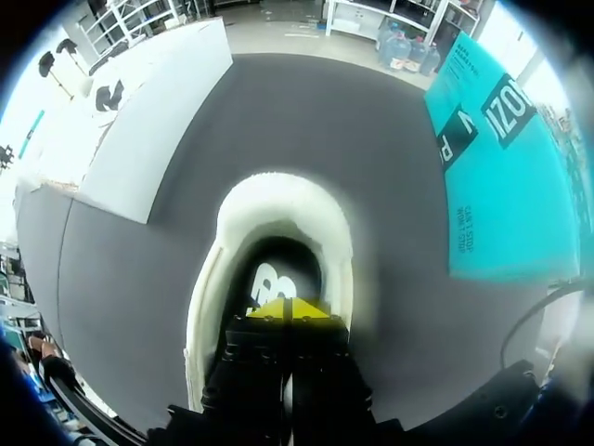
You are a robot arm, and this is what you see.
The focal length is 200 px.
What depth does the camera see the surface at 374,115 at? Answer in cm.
~20.2 centimetres.
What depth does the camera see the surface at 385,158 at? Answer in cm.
~18.7 centimetres.
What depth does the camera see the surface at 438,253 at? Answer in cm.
~16.2 centimetres.
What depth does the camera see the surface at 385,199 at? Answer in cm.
~17.6 centimetres.
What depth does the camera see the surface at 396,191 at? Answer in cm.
~17.8 centimetres.
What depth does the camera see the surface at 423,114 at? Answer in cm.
~20.7 centimetres.
